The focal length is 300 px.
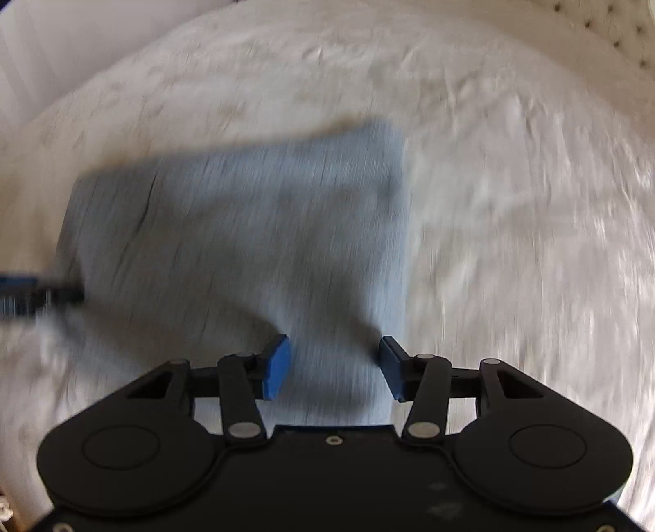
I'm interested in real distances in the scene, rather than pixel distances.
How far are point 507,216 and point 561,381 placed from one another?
12.3 centimetres

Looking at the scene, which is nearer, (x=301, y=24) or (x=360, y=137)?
(x=360, y=137)

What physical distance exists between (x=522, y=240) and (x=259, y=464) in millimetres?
211

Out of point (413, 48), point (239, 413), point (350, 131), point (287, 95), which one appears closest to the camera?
point (239, 413)

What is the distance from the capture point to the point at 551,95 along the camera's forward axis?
1.014 feet

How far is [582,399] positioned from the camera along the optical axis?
13.1cm

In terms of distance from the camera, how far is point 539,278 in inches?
6.75

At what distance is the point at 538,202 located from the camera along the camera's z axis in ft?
0.668

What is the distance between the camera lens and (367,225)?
17.3cm

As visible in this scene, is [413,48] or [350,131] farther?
[413,48]

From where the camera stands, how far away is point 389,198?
0.184 meters

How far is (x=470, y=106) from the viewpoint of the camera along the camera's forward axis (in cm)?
26.9

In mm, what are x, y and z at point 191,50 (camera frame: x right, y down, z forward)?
(-242, -379, 368)

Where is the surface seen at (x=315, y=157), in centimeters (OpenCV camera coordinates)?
(-1.3, -8.2, 20.1)

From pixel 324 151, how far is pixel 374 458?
0.650 ft

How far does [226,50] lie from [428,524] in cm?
53.9

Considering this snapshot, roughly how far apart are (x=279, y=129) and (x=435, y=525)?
276mm

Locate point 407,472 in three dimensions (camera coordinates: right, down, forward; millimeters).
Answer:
(13, 36, 45)

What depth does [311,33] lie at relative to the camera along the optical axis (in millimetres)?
378

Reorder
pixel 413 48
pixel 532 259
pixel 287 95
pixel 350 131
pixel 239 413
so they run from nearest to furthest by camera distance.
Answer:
pixel 239 413
pixel 532 259
pixel 350 131
pixel 287 95
pixel 413 48

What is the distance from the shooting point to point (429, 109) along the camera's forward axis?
0.858 feet

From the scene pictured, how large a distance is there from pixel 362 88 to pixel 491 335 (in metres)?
0.274
